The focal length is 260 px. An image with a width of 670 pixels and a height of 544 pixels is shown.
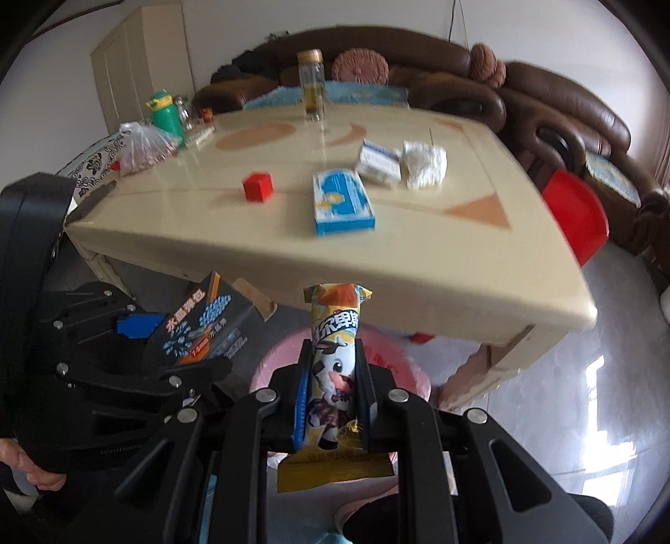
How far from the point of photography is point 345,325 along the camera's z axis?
0.371ft

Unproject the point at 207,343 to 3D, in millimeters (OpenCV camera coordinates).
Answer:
(-75, 37, 140)

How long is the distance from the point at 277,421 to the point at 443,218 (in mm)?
293

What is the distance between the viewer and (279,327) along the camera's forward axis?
2.431ft

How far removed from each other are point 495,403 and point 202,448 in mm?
734

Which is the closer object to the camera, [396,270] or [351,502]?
[396,270]

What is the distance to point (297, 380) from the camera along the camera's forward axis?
0.09 meters

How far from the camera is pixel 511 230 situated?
273mm

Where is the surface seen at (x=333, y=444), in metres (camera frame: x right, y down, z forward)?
(0.000, 0.056, 0.077)

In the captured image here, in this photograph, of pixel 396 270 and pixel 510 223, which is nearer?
pixel 396 270

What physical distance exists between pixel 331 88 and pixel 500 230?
139.8 cm

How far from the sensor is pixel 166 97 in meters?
0.47

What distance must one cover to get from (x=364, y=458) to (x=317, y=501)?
56.6 centimetres

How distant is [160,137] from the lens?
0.51 meters

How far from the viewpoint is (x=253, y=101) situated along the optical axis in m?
1.22

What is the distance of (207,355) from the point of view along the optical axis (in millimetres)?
136

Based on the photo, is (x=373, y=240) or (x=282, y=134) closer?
(x=373, y=240)
